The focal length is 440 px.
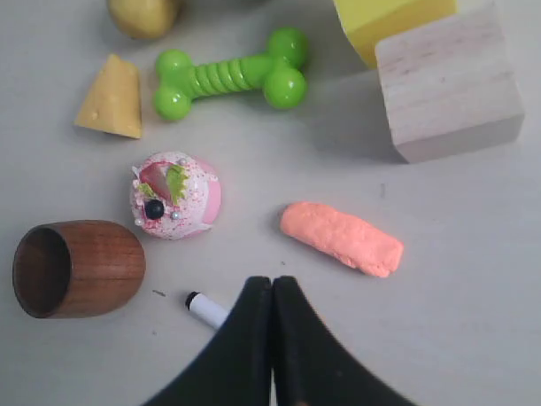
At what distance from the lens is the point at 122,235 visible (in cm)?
34.7

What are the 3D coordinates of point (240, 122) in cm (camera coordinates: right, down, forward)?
(-2.4, -6.4, 34.3)

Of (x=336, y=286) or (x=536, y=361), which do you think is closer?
(x=536, y=361)

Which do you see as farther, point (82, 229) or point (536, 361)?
point (82, 229)

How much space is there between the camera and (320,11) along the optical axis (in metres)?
0.32

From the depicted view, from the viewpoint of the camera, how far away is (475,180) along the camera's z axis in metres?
0.26

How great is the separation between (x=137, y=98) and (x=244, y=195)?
145mm

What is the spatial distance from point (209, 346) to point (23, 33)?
53.1 cm

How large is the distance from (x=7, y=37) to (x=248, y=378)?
568 millimetres

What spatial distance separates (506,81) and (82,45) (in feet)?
1.30

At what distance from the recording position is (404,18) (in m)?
0.24

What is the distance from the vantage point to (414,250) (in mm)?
275

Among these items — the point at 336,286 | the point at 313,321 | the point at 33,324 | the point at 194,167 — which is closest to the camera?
the point at 313,321

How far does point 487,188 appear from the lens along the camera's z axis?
0.852 feet

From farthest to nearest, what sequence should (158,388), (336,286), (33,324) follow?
(33,324)
(158,388)
(336,286)

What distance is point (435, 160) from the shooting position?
27.4 centimetres

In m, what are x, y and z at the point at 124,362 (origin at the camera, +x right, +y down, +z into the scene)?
(-0.123, 0.134, 0.375)

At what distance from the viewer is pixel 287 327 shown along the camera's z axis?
9.0 centimetres

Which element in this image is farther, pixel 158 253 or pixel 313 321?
pixel 158 253

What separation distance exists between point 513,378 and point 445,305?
50 mm

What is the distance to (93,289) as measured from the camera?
0.31 meters

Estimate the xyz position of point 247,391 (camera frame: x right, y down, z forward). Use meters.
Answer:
(-0.003, 0.028, 0.068)

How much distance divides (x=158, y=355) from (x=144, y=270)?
6.8 cm
